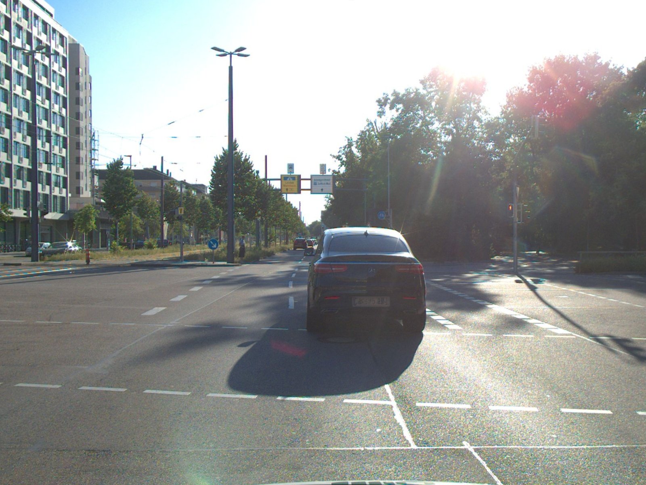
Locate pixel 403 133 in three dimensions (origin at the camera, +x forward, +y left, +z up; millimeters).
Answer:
(57960, -7167, 9261)

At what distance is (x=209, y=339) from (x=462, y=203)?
132 feet

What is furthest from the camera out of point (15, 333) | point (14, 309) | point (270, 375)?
point (14, 309)

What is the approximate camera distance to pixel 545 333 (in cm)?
1098

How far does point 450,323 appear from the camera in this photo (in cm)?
1229

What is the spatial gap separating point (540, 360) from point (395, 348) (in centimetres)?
202

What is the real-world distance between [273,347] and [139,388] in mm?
2792

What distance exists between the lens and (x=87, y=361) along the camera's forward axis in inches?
332

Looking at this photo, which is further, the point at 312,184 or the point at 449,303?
the point at 312,184

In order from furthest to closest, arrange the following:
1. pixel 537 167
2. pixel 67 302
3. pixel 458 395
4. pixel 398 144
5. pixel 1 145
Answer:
1. pixel 1 145
2. pixel 537 167
3. pixel 398 144
4. pixel 67 302
5. pixel 458 395

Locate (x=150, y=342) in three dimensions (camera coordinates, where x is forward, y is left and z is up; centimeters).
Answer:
(980, 256, -141)

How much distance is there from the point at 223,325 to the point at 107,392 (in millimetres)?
5097

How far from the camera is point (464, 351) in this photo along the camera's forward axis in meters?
9.33

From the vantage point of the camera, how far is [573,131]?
56698mm

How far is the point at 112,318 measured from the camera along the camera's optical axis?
12.6 m

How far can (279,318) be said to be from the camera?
1281 centimetres

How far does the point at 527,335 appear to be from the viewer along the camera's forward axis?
34.8 ft

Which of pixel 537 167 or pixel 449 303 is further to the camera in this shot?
pixel 537 167

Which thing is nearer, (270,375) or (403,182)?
(270,375)

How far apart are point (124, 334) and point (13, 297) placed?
7.99m

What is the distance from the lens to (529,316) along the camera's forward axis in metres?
13.2

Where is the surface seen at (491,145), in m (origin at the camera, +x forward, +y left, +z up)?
(59.80, -15.61, 8.55)

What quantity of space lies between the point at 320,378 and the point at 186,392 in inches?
60.8
